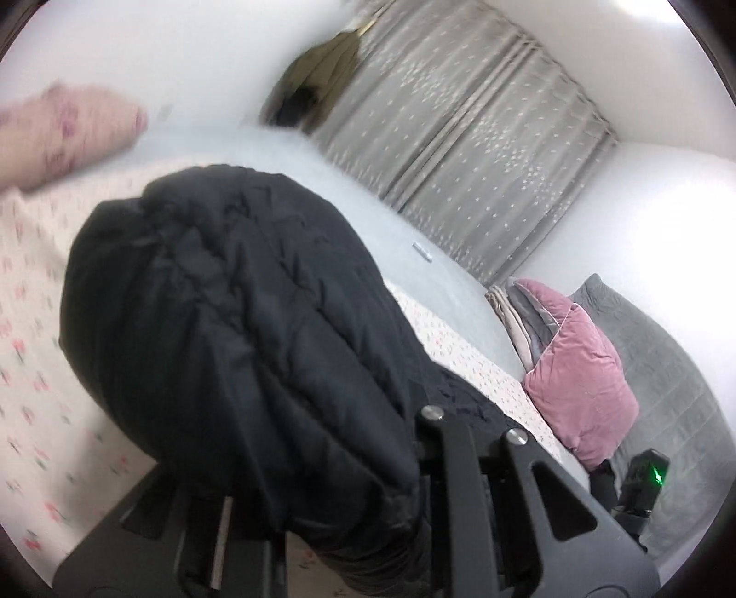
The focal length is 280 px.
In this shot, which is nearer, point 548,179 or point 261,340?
point 261,340

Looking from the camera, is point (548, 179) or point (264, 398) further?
point (548, 179)

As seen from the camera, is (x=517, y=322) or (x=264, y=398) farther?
(x=517, y=322)

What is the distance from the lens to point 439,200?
7.685 ft

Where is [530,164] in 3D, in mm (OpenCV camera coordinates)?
(1616, -1235, 2080)

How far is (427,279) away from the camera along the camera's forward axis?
2.991 ft

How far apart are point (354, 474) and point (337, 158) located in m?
2.53

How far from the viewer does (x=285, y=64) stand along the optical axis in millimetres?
1527

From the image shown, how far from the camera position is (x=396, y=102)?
199.6 centimetres

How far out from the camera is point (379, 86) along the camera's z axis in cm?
194.0

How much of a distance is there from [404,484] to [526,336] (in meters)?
1.23

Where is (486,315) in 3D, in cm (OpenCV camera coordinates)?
(55.9, 7.9, 113.3)

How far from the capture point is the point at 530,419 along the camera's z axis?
0.65m

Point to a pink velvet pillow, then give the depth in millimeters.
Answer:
(579, 387), 664 millimeters

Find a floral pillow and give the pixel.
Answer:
[60, 133]

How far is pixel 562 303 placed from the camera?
0.95 metres

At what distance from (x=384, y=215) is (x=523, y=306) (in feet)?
2.58

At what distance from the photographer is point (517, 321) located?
1.15 metres

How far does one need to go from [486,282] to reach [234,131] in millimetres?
2531
